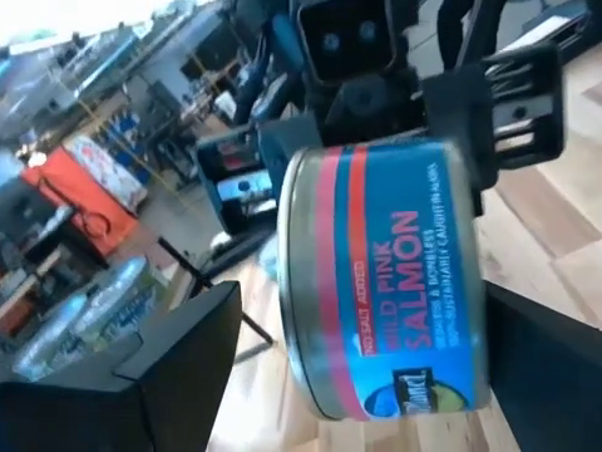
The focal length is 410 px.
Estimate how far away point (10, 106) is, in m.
4.35
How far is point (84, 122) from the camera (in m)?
4.68
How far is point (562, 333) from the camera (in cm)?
7.4
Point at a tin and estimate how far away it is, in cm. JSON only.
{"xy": [384, 293], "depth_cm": 8.8}
